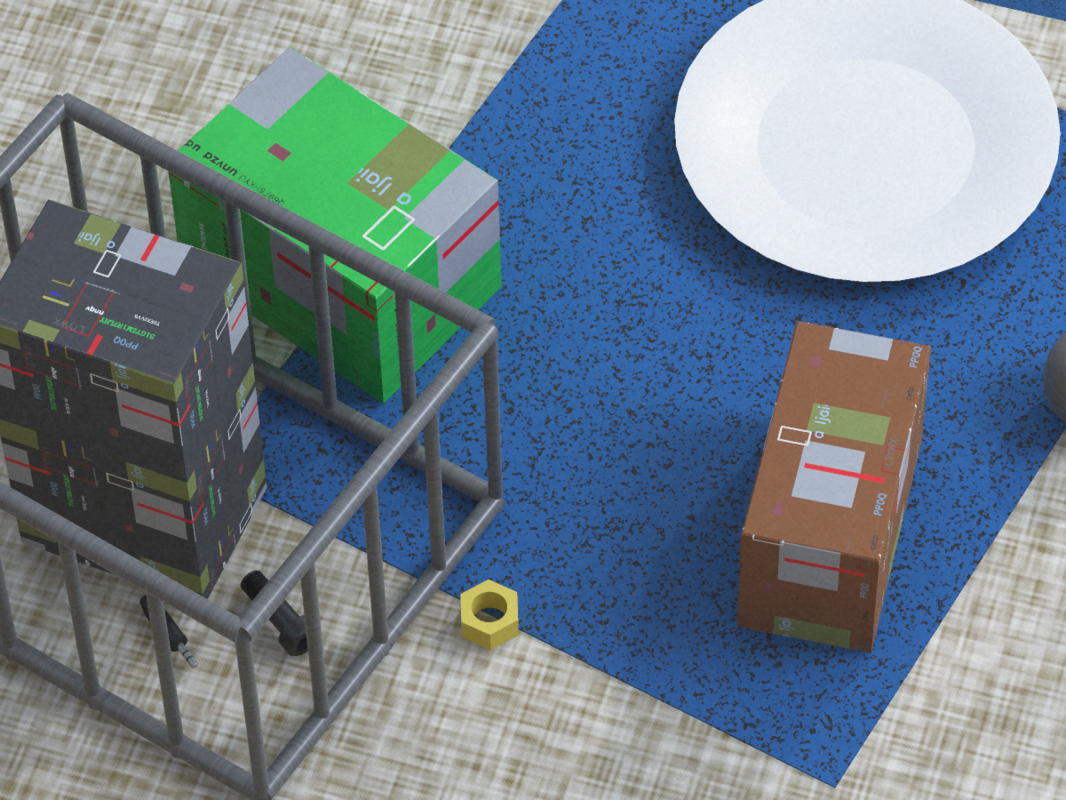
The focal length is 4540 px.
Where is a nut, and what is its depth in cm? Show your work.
Location: (489, 599)
Edge pixels: (488, 579), (490, 650)
Apparent size = √((490 − 488)² + (650 − 579)²) = 71 px
True size ≈ 3.3 cm
Distance from the camera = focal length × true size ÷ apparent size = 4540 × 3.3 ÷ 71 = 211.0 cm
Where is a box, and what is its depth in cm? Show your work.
Location: (832, 486)
Edge pixels: (795, 638), (867, 334)
Apparent size = √((867 − 795)² + (638 − 334)²) = 312 px
True size ≈ 14.1 cm
Distance from the camera = focal length × true size ÷ apparent size = 4540 × 14.1 ÷ 312 = 205.2 cm
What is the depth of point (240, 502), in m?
2.072
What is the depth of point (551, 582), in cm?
207.4
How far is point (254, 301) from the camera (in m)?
2.149
